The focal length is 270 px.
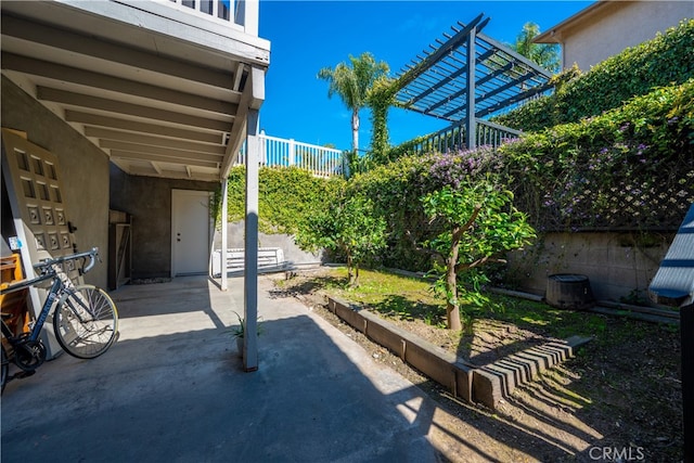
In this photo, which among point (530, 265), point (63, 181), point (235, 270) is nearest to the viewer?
point (63, 181)

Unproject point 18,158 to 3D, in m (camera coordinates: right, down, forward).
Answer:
(-3.09, -0.68, 2.58)

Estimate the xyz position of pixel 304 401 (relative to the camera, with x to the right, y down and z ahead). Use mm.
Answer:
(-297, 1180, 1899)

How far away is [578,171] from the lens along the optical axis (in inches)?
142

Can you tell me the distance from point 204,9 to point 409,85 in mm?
5263

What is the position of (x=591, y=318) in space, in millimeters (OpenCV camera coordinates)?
(2717, 964, 3045)

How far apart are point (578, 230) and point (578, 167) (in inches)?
32.8

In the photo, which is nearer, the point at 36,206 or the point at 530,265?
the point at 36,206

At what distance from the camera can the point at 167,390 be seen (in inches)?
79.6

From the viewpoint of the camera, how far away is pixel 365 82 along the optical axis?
12.9m

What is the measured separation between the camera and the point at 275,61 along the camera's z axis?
2.34m

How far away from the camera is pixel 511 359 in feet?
6.85

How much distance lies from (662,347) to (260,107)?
399 centimetres

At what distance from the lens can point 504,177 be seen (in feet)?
14.2

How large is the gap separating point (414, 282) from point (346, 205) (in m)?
1.87

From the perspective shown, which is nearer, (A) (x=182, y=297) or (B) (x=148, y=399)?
(B) (x=148, y=399)

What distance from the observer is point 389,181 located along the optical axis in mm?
6344

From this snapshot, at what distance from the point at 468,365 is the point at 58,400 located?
289cm

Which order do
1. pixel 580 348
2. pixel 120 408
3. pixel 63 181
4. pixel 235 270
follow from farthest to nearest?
pixel 235 270 > pixel 63 181 > pixel 580 348 > pixel 120 408

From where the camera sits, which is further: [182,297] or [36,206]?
[182,297]

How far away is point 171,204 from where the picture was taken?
6.56 metres

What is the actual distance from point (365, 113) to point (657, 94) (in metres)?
12.2

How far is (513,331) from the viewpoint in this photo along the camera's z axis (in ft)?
8.86
